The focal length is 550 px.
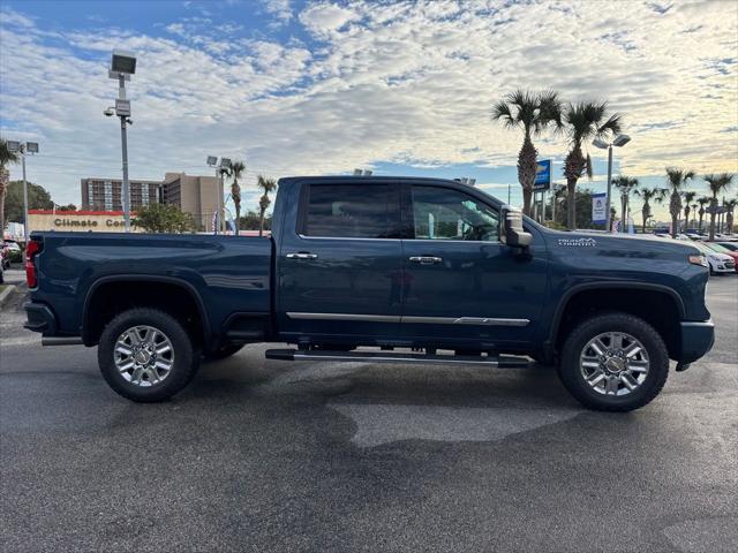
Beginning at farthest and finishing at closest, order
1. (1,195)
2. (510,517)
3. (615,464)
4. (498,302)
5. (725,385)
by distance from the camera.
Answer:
(1,195), (725,385), (498,302), (615,464), (510,517)

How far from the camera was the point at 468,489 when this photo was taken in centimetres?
347

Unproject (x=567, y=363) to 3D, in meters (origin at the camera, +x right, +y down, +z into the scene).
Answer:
(1.74, 0.76, 4.85)

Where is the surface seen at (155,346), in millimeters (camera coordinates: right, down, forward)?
(-1971, 643, 5102)

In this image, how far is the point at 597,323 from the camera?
482 centimetres

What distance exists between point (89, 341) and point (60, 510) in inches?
89.7

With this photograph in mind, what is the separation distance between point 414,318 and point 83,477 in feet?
9.08

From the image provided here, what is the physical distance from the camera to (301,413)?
4.87m

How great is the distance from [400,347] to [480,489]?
1797 millimetres

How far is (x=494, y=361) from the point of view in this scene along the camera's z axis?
4.84m

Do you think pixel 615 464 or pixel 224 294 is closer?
pixel 615 464

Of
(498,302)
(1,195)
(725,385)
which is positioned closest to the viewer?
(498,302)

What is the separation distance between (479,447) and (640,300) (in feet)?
7.02

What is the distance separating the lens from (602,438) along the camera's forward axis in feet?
14.1

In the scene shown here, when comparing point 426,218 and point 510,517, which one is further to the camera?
point 426,218

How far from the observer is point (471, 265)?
15.8 ft

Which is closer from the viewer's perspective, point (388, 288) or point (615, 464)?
point (615, 464)

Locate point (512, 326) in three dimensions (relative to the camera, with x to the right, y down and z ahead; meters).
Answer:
(1.27, 0.44, 4.88)

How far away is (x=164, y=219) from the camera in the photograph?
3575 centimetres

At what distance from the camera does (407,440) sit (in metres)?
4.25

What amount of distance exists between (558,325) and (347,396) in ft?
6.78

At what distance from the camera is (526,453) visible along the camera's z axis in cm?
402

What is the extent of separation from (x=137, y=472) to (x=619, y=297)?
4.18 m
